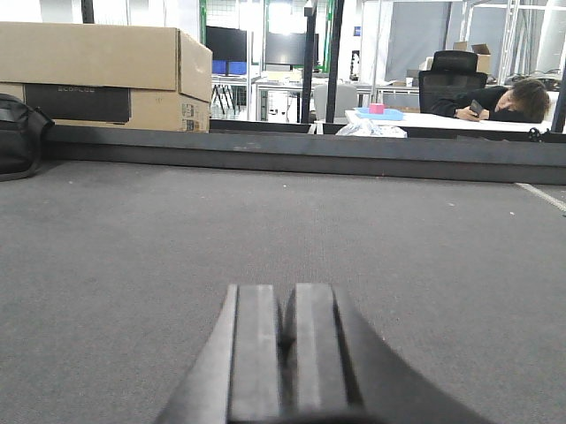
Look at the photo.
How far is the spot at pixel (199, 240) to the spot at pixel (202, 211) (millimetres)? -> Roughly 114mm in a straight line.
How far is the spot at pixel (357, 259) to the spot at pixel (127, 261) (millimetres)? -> Roughly 273mm in a straight line.
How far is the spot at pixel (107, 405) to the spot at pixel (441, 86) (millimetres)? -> Roughly 2894mm in a straight line.
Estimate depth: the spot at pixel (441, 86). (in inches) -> The camera is 111.0in from the spot at pixel (441, 86).
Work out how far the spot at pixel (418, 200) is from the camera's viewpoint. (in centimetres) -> The camera is 77.1cm from the spot at pixel (418, 200).
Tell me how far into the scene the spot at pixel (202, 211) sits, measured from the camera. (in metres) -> It's roughly 0.680m from the lens.
